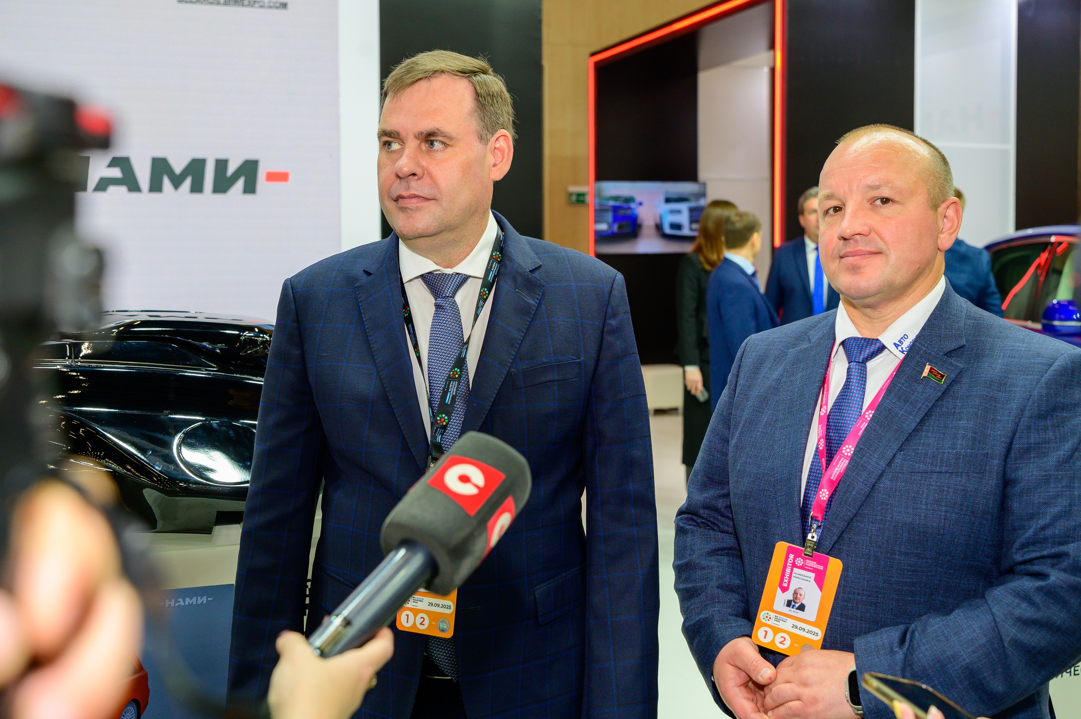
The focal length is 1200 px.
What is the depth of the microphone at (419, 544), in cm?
98.0
